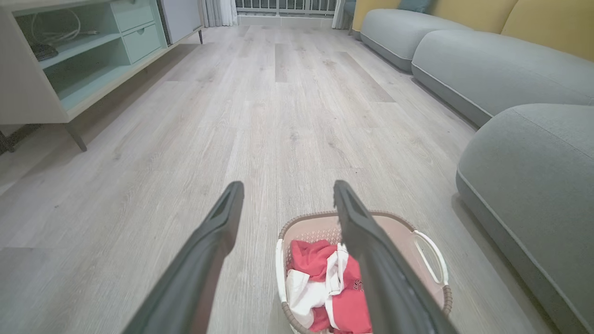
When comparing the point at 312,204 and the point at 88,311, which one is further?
the point at 312,204

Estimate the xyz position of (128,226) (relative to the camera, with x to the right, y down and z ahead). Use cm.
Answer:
(-48.7, 19.7, 65.3)

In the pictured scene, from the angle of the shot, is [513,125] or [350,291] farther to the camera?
[513,125]

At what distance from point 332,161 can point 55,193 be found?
0.994m

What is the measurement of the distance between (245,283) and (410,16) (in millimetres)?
2481

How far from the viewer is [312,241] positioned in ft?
1.777

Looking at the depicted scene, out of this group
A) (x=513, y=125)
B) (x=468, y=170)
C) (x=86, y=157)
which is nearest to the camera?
(x=513, y=125)

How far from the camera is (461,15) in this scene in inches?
75.50

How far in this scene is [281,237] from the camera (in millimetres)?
465

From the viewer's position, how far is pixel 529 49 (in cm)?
104.2

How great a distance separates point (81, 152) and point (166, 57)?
4.732 ft

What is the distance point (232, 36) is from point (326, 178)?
275.6cm

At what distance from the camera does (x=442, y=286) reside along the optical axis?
0.387 meters

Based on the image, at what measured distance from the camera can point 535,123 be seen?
0.490 metres

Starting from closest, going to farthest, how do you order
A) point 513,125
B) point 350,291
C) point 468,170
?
1. point 350,291
2. point 513,125
3. point 468,170

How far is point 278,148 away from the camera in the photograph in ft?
3.188

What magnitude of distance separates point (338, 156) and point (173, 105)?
0.960m

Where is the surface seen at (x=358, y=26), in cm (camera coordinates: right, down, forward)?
(81.9, -169.0, 282.8)

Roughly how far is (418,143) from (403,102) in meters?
0.476

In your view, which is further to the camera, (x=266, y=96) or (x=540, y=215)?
(x=266, y=96)

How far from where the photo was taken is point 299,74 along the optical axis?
1757 millimetres

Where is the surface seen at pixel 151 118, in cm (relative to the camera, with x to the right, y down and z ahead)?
(-73.1, -21.3, 115.1)

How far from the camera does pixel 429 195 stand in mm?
775
